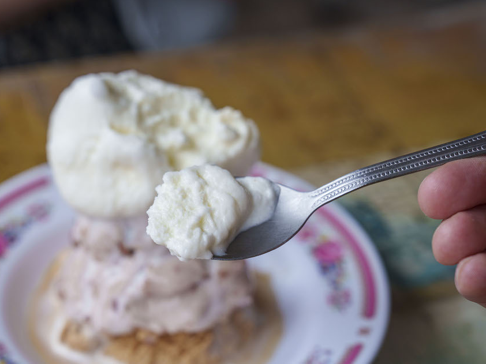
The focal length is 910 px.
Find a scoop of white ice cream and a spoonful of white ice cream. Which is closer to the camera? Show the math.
Scoop of white ice cream: at (138, 140), depth ≈ 29.2 cm
Spoonful of white ice cream: at (207, 209), depth ≈ 26.1 cm
Depths: 26.1 < 29.2
Closer: spoonful of white ice cream
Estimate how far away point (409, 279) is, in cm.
35.3
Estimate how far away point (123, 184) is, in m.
0.295
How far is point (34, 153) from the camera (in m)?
0.406
